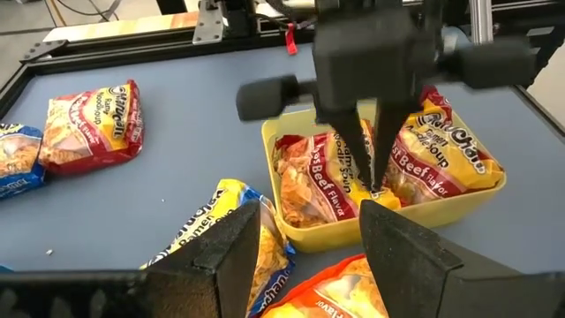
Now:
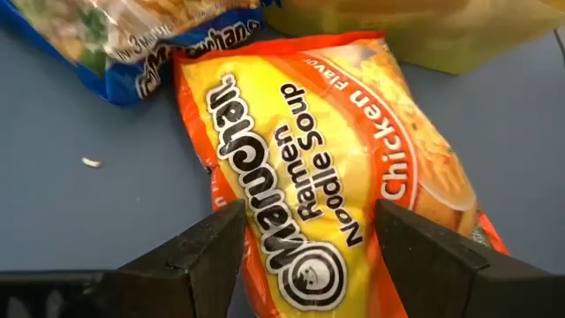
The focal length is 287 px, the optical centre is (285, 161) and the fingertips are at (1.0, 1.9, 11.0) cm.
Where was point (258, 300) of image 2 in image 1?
out of view
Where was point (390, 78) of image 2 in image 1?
[369, 300]
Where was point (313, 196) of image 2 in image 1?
out of view
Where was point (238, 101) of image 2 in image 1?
out of view
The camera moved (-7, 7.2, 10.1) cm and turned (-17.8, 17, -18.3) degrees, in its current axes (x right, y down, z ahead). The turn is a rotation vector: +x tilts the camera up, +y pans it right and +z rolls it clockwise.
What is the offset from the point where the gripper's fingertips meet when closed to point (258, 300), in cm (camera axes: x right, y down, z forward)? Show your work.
Match in image 1: out of view, so can't triangulate
Estimated depth ≈ 9.5 cm
Right of the camera = (x - centre x) × depth / focal length = (258 - 285) × 9.5 / 287 = -0.9 cm
Down from the camera = (y - centre y) × depth / focal length = (300 - 161) × 9.5 / 287 = 4.6 cm
Offset = (right, down, depth) - fingertips = (-0.9, 4.6, 9.5) - (1.0, 1.9, 11.0) = (-1.9, 2.7, -1.5) cm
Is that point where the fingertips would close? no
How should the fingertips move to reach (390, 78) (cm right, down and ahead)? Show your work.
Match in image 1: (369, 300)
Lens distortion: small
With the camera's turn undone = (369, 300) rotated by (17.8, -17, 18.3) degrees = (250, 205)
Disparity in x = 250 - 390 = -140 px
Pixels from centre = 250 - 285 = -35 px
Depth = (focal length × move right - pixels from centre × move ahead) / disparity = (287 × (-7) - (-35) × 10.1) / (-140) = (-2009 - (-353.5)) / (-140) = -1655.5 / (-140) = 11.8 cm
Right of the camera = (x - centre x) × depth / focal length = (390 - 285) × 11.8 / 287 = 4.3 cm
Down from the camera = (y - centre y) × depth / focal length = (78 - 161) × 11.8 / 287 = -3.4 cm
Offset = (right, down, depth) - fingertips = (4.3, -3.4, 11.8) - (1.0, 1.9, 11.0) = (3.3, -5.3, 0.8) cm
Is that point where the fingertips would close? no
